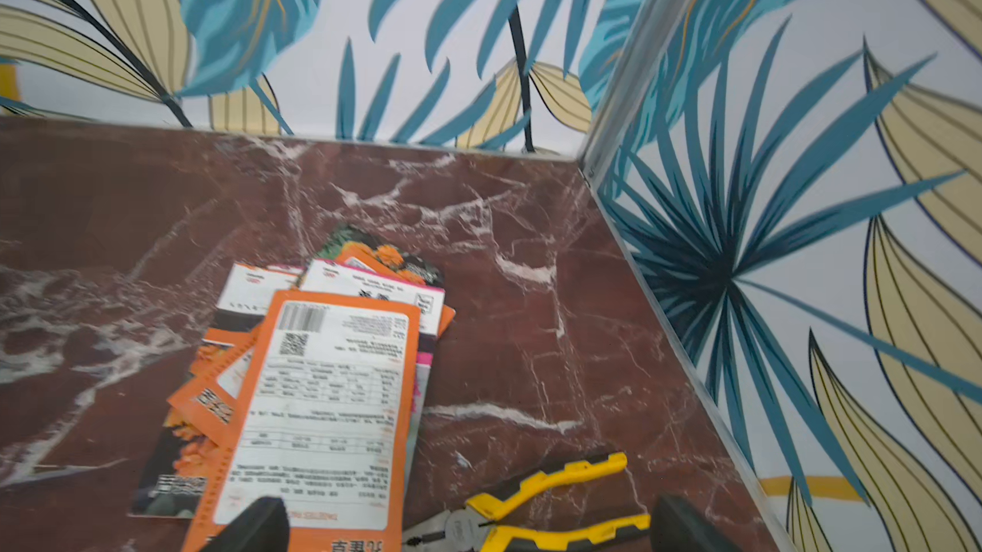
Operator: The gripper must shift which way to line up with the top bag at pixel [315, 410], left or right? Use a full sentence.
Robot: To reach the top bag at pixel [315, 410], the hand has to go left.
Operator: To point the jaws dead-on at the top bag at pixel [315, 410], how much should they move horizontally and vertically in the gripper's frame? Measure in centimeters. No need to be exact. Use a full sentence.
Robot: In the gripper's frame, pointing the fingers straight at the top bag at pixel [315, 410] calls for a shift of 10 centimetres to the left and 9 centimetres down.
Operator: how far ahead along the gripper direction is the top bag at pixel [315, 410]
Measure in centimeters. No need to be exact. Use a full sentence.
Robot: The axial distance from the jaws to the top bag at pixel [315, 410] is 13 centimetres.
